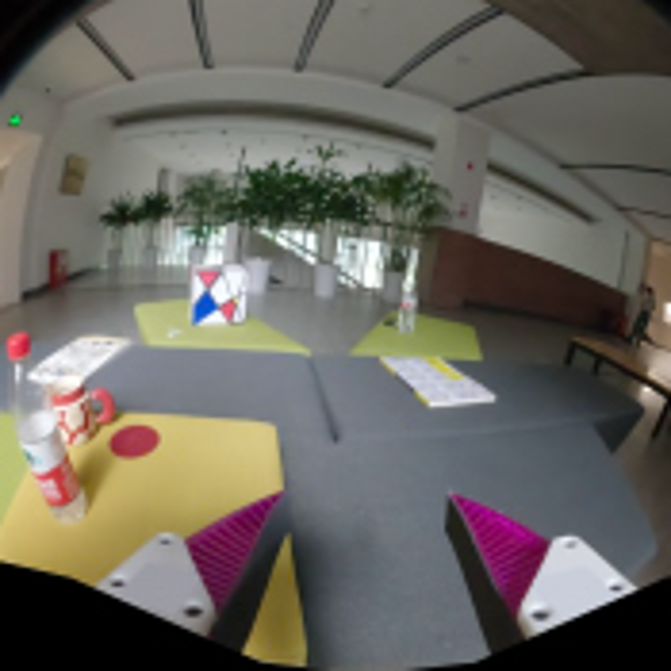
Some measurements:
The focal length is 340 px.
<question>Is there a flat red disc in view? Write 1 for yes and 0 for no.</question>
<answer>1</answer>
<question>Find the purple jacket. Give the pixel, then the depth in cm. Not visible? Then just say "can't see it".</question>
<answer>can't see it</answer>
<question>Locate any table with one point. Not visible? Then just say "can't see it".</question>
<answer>column 370, row 462</answer>
